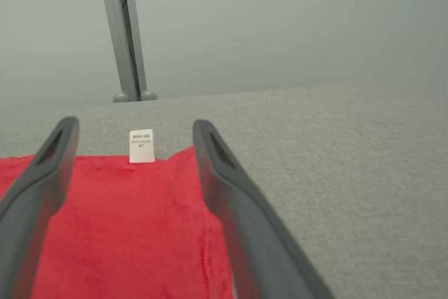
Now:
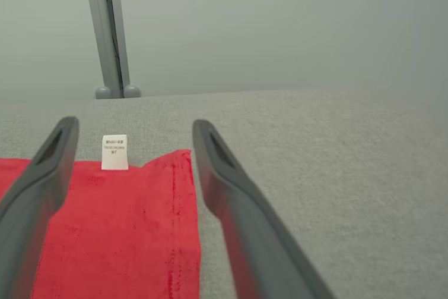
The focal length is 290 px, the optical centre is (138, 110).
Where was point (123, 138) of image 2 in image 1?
[149, 132]
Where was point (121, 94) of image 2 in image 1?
[139, 98]
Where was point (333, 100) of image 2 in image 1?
[349, 95]
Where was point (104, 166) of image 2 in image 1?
[131, 160]
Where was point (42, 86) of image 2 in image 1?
[62, 94]
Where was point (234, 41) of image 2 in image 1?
[248, 44]
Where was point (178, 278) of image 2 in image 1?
[209, 254]
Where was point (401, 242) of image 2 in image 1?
[421, 221]
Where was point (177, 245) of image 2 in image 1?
[206, 225]
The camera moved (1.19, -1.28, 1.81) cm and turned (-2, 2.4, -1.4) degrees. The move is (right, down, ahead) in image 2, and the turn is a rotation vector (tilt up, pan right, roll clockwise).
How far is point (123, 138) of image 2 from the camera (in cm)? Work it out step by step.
Match in image 1: (149, 132)
Lens distortion: small
Corrected for the turn = (149, 132) rotated by (2, -2.4, 1.4) degrees = (136, 122)
Disparity in y = 122 - 138 = -16 px
Pixels from centre = 122 - 110 = 12 px
Depth = (focal length × move down - pixels from centre × move ahead) / disparity = (290 × (-1.28) - 12 × 1.81) / (-16) = (-371.2 - 21.72) / (-16) = -392.92 / (-16) = 24.6 cm
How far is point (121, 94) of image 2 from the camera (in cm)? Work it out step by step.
Match in image 1: (139, 98)
Lens distortion: small
Corrected for the turn = (139, 98) rotated by (2, -2.4, 1.4) degrees = (127, 88)
Disparity in x = 127 - 121 = 6 px, too small to triangulate
Estimated depth ≈ 71.5 cm
